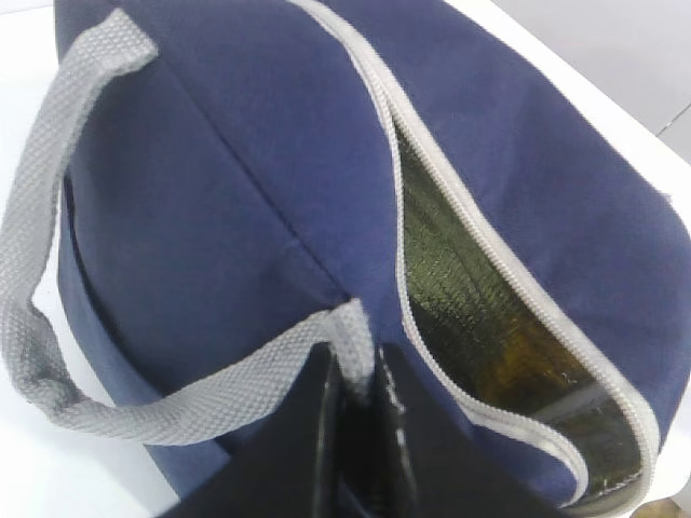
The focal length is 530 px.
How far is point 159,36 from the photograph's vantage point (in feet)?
0.37

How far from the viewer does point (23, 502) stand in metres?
0.23

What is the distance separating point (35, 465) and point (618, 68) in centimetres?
81.6

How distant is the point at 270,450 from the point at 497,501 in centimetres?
3.3

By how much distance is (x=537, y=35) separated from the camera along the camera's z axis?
80.9cm

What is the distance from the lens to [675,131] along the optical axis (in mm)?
749

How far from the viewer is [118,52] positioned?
113 mm

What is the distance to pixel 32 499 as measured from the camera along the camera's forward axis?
23.6cm

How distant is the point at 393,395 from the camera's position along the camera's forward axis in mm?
89

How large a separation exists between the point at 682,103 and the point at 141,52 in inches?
31.90

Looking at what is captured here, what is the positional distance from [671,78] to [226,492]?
838 millimetres

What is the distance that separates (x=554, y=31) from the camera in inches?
31.08

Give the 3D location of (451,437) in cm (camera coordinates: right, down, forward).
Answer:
(1.7, 3.1, 8.4)

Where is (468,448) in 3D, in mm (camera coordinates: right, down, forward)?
(19, 32, 82)

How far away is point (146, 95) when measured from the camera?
116mm

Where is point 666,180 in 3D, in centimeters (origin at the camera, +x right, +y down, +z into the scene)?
(41.0, -7.8, 68.5)

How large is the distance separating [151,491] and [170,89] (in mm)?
212
